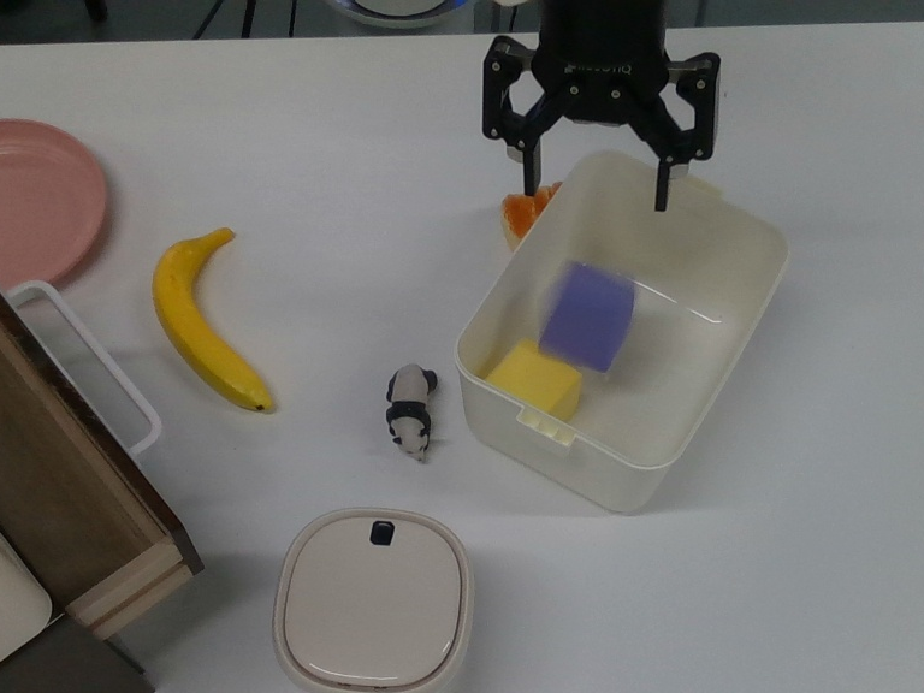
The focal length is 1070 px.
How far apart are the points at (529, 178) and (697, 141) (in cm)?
11.5
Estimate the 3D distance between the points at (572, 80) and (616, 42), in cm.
4.9
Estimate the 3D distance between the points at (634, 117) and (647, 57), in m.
0.037
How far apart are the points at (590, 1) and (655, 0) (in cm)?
3.9
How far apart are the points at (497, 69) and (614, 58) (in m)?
0.083
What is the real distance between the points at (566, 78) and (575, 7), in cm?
6.4
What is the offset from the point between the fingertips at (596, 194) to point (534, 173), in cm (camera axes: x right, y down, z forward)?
-4.2, -1.2, -0.6
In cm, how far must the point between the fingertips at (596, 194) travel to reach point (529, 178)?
4.7
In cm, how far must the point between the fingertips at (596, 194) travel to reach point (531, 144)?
5.8
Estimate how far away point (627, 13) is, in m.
0.589
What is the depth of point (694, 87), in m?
0.633
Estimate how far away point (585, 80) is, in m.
0.649
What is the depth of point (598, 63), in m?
0.610
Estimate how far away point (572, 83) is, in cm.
64.4
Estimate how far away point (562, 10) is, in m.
0.596
